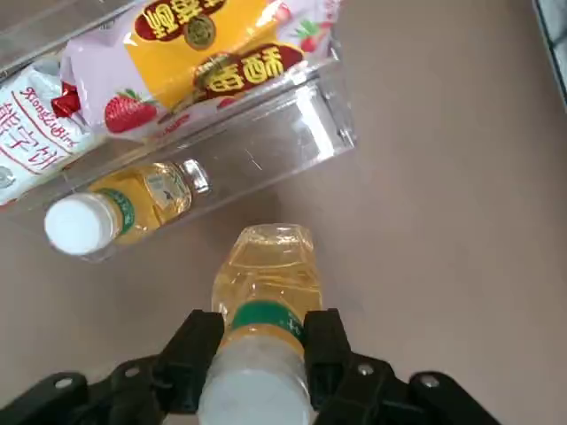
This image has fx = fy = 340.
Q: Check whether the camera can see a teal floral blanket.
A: No
Q: What's the distance from my viewpoint to the spot at (179, 153)? [centimetres] A rough figure will do. Number only.
A: 38
Q: At which pixel can you see a matching small bottle, and how far away, in centimetres?
A: (116, 212), 25 centimetres
